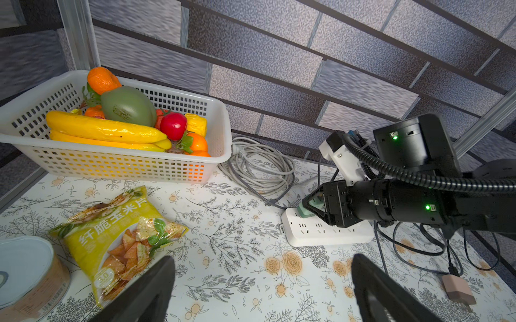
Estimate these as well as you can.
Input: Which way is the white power strip at <326, 232> from the fingertips, left or right, and how far? Report lengths in inches. Just the number. Count left as positive.
Output: -5.7
Input: Which way is the yellow snack bag at <122, 237> from the fingertips, left or right, and how far? Report lengths in inches. Just the number. Count left as positive.
Output: 7.7
Input: How far forward of the tool tip is the yellow snack bag at <122, 237>, along the tool axis? Report lengths in inches. Just the number.
Output: 4.7
Input: Quick check: fingertips to the white power strip at <326, 232>, along the approach axis, how far? Report lengths in inches. Just the number.
Output: 8.7
